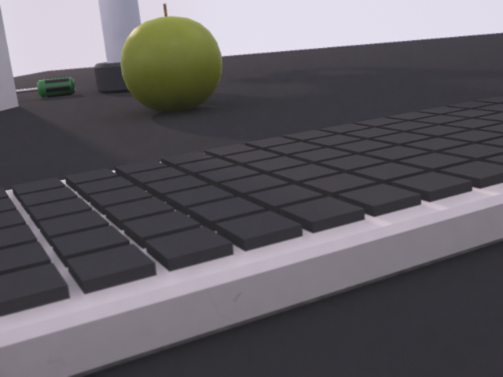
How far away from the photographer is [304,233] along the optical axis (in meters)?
0.158

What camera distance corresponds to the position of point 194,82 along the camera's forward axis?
1.623ft

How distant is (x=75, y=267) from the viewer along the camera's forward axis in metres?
0.141

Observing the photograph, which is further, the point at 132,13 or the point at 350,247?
the point at 132,13

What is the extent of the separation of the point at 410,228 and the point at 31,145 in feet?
1.065

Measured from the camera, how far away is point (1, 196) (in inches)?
8.39

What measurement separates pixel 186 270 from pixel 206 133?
27.0 centimetres

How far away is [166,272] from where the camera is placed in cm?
14.1

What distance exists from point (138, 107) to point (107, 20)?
0.207 meters

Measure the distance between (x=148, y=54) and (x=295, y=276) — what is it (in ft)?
1.221

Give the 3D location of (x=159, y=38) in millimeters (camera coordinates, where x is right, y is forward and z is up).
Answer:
(-70, 485, 115)

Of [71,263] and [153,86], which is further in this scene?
[153,86]

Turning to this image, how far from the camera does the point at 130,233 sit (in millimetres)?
166

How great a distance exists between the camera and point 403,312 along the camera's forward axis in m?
0.142

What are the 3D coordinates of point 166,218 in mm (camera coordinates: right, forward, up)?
(-23, 171, -8)

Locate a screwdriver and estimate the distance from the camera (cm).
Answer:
[53,87], 76.5 cm

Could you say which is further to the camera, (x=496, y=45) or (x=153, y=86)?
(x=496, y=45)

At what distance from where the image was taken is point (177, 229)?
0.528ft
